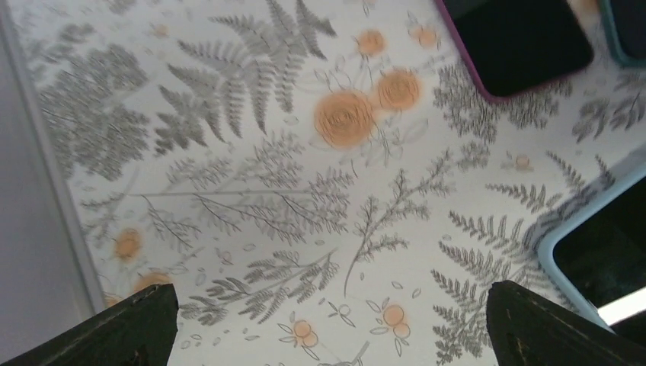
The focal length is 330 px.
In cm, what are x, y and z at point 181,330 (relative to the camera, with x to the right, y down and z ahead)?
(-9.4, 9.8, 21.6)

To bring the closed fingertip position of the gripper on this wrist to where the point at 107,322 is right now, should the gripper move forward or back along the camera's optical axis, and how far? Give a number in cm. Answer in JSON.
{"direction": "back", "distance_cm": 2.7}

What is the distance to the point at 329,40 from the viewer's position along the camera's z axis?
233 mm

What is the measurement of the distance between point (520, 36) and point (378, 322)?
0.666 ft

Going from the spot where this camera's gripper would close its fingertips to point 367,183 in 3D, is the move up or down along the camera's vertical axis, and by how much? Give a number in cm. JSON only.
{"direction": "up", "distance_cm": 3.4}

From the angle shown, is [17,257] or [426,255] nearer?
[426,255]

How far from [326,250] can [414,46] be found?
150 mm

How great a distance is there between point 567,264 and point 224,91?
0.24 meters

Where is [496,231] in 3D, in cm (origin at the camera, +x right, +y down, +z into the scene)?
(10.5, 3.0, 20.1)

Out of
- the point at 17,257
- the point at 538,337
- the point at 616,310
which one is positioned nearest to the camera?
the point at 538,337

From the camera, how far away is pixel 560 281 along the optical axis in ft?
0.60

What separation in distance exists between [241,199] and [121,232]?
91mm

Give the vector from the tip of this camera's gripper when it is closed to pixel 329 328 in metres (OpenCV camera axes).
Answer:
(0.001, 0.056, 0.110)

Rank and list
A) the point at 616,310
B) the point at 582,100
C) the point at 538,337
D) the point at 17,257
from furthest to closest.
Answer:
the point at 17,257 → the point at 582,100 → the point at 616,310 → the point at 538,337

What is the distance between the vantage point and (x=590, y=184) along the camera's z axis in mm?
198

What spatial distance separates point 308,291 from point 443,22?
0.20 meters

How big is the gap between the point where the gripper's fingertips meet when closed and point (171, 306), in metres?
0.04

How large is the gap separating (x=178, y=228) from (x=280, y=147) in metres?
0.09

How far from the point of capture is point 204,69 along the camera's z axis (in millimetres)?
242

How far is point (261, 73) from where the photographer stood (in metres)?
0.24

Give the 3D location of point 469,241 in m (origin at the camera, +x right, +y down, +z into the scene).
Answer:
(0.089, 0.036, 0.202)

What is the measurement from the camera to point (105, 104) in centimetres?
24.8

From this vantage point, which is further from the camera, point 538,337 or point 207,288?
point 207,288

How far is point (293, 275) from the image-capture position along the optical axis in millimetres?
212

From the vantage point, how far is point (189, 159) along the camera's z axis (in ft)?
0.76

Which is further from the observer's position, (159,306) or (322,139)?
(322,139)

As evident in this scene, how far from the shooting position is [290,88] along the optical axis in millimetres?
231
